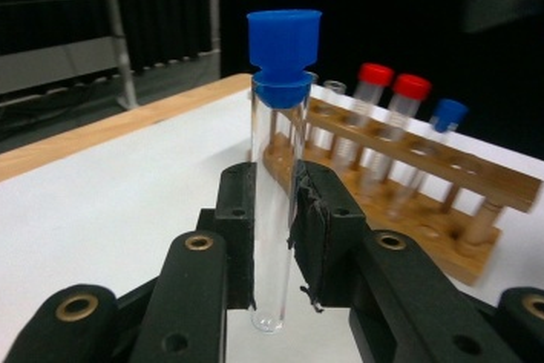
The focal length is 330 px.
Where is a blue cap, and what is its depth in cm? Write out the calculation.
Location: (449, 112)
Edges: (440, 132), (455, 102)
Size in the image = √((455 − 440)² + (132 − 102)²) = 34 px
True size ≈ 2.2 cm
Distance = focal length × true size / size in the image = 330 × 2.2 / 34 = 21.4 cm
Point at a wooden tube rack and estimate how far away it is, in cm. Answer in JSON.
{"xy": [457, 236], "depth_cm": 27.8}
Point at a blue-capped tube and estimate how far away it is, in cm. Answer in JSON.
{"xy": [282, 29], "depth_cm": 5.8}
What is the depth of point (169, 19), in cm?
224.2
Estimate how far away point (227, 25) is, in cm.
141.8
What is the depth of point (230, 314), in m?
0.23
